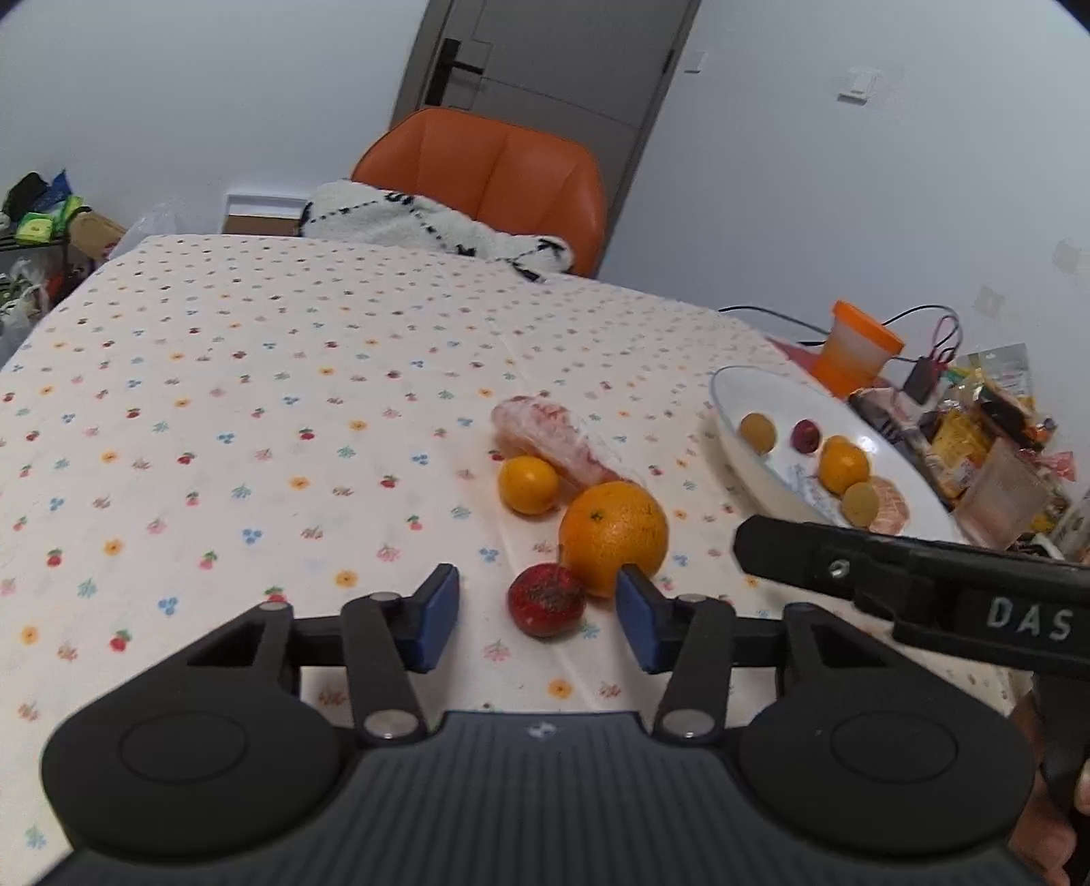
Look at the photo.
Out of the small red fruit and the table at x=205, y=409, which one is the farther away?
a) the table
b) the small red fruit

a) the table

Please give distance of the small red fruit at x=547, y=600 from the table.
a) 9.4 cm
b) 17.5 cm

b) 17.5 cm

In this image, is the small red fruit narrower than 5.8 cm?
a) No
b) Yes

b) Yes

Along the viewing direction, how far away is the peeled pomelo wedge?
a) 31.6 cm
b) 20.2 cm

b) 20.2 cm

